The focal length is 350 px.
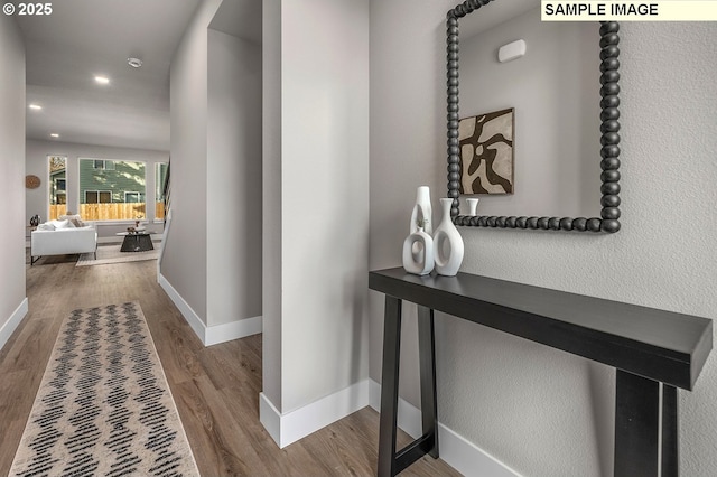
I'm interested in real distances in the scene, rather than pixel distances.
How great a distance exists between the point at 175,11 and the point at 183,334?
8.66ft

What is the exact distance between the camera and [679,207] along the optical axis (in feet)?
2.85

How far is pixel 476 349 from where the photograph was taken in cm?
137

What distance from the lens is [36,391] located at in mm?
1981

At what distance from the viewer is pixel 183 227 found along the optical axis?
3424mm

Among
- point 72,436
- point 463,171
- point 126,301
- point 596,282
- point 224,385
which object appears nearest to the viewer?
point 596,282

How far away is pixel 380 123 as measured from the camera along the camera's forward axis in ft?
5.80

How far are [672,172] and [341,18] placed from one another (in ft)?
4.95

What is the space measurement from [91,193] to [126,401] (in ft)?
31.5

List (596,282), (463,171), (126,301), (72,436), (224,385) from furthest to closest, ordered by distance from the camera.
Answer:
1. (126,301)
2. (224,385)
3. (72,436)
4. (463,171)
5. (596,282)

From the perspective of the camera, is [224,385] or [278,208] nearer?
[278,208]

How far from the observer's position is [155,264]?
598 cm

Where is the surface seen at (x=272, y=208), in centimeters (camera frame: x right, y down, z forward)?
(-39, -14, 163)

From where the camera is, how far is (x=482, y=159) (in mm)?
1285

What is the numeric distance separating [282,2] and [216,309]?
2117mm

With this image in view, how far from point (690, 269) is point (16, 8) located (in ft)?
14.6

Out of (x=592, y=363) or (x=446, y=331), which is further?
(x=446, y=331)

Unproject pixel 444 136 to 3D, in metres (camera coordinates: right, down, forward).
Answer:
(0.35, -0.42, 1.44)

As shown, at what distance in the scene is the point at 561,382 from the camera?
43.6 inches

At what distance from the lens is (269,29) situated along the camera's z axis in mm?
1632

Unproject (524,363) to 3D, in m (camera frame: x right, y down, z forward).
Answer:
(0.57, 0.43, 1.21)

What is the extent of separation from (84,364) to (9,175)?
1775 millimetres

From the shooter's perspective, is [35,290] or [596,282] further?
[35,290]
